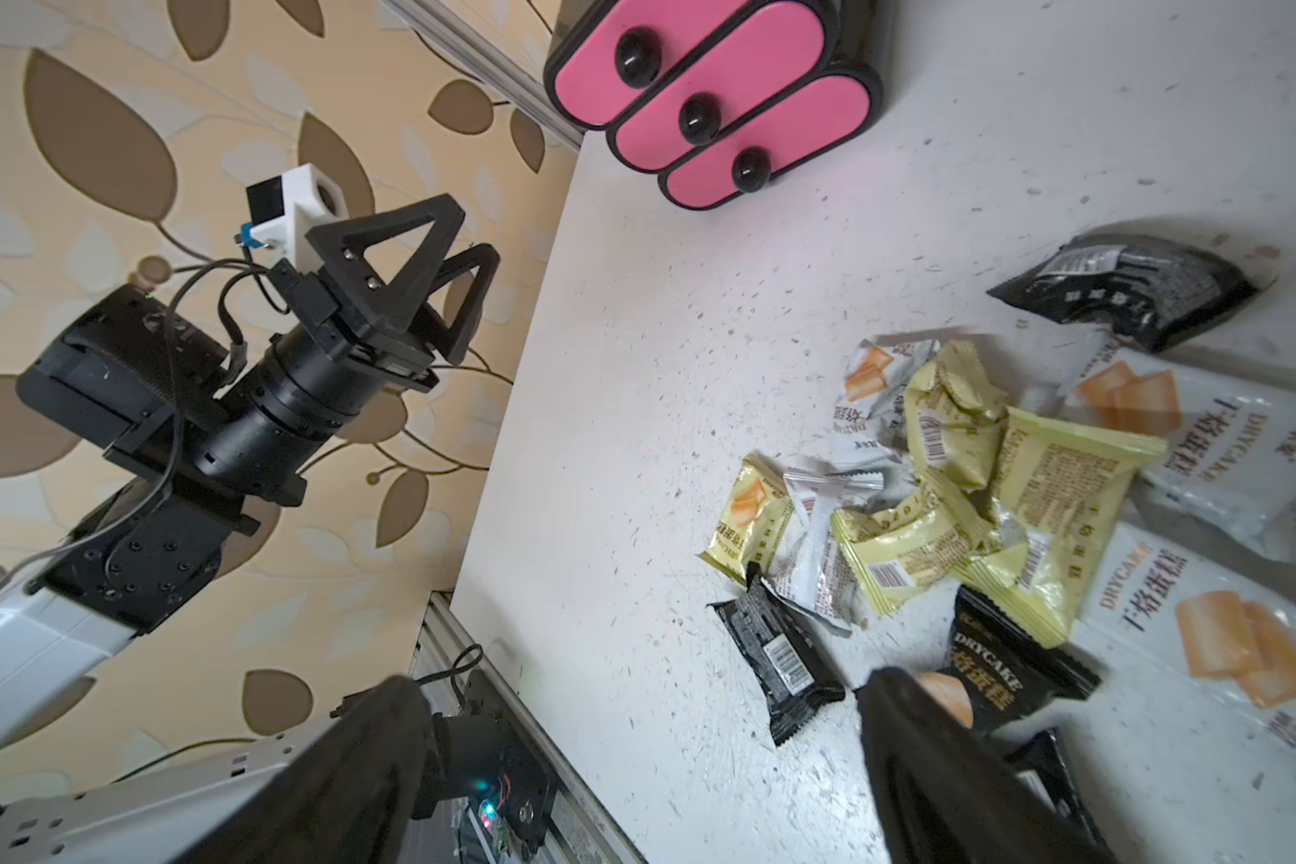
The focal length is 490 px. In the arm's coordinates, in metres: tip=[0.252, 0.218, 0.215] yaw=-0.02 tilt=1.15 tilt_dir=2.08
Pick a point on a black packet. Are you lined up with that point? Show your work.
Black packet: pixel (1148, 285)
Spot straight below the gripper: (971, 694)
Gap right in the picture: about 0.100 m
Gap up in the picture: about 0.140 m
Picture right, in the arm's axes = (cos(yaw), sin(yaw)) = (cos(-0.02), sin(-0.02)) = (1.000, -0.020)
Picture up, in the arm's axes = (-sin(yaw), cos(yaw)) = (0.020, 1.000)
Move = gap right * picture right + gap up * picture up = 0.100 * (1.000, -0.020) + 0.140 * (0.020, 1.000) = (0.103, 0.138) m
Goal = tip + move = (0.252, 0.218) + (0.103, 0.138) = (0.355, 0.356) m
Distance to move = sqrt(0.103^2 + 0.138^2) = 0.172 m
Lined up (within 0.02 m)? 0.172 >= 0.02, so no
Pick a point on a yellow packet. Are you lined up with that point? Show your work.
Yellow packet: pixel (1065, 467)
Spot straight below the gripper: (971, 694)
Gap right in the picture: about 0.055 m
Gap up in the picture: about 0.080 m
Picture right, in the arm's axes = (cos(yaw), sin(yaw)) = (cos(-0.02), sin(-0.02)) = (1.000, -0.020)
Picture up, in the arm's axes = (-sin(yaw), cos(yaw)) = (0.020, 1.000)
Move = gap right * picture right + gap up * picture up = 0.055 * (1.000, -0.020) + 0.080 * (0.020, 1.000) = (0.057, 0.079) m
Goal = tip + move = (0.252, 0.218) + (0.057, 0.079) = (0.309, 0.297) m
Distance to move = sqrt(0.057^2 + 0.079^2) = 0.097 m
Lined up (within 0.02 m)? 0.097 >= 0.02, so no
